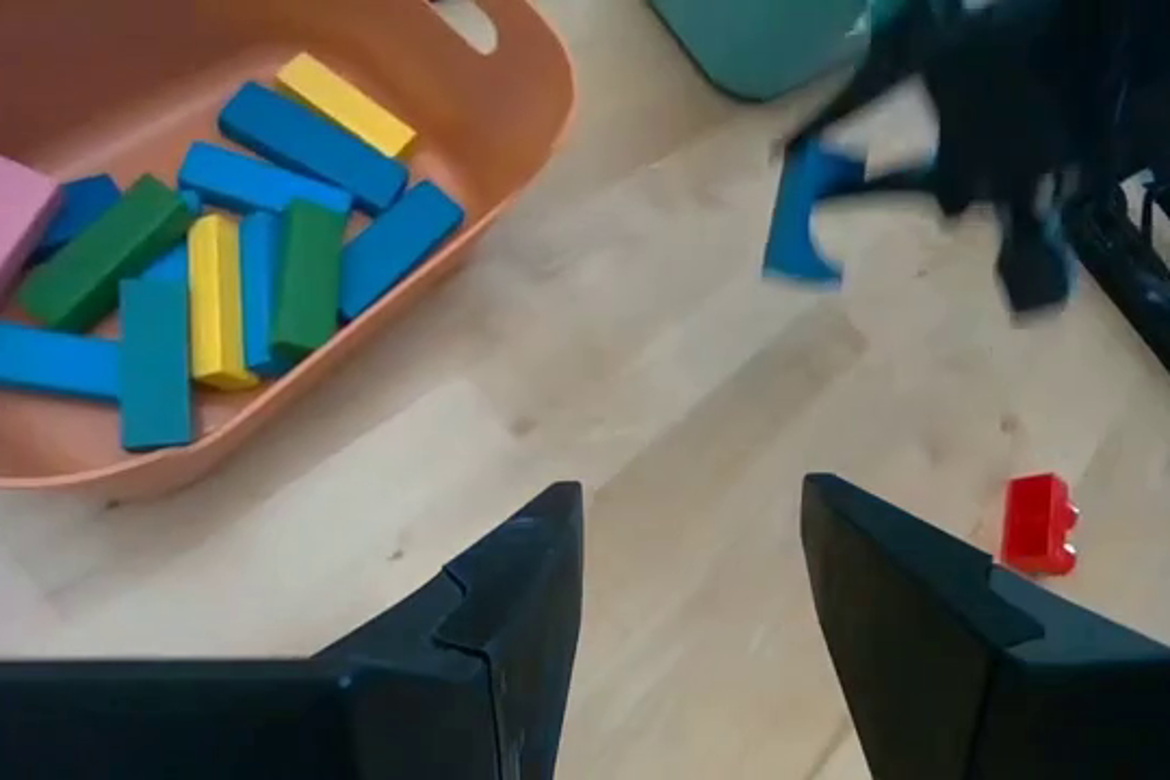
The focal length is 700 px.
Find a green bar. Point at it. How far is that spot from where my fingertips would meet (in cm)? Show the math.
Where the fingertips would meet: pixel (681, 520), depth ≈ 11.0 cm
Green bar: pixel (70, 291), depth ≈ 28.3 cm
Ahead = object depth - fingertip depth = 28.3 - 11.0 = 17.3 cm
Right of the fingertips ≈ -23.3 cm
Down from the fingertips ≈ -6.2 cm
Total distance = √(ahead² + right² + down²) = √(17.3² + (-23.3)² + (-6.2)²) = 29.7 cm
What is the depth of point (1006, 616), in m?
0.063
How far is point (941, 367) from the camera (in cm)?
51.4
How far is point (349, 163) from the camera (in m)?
0.358
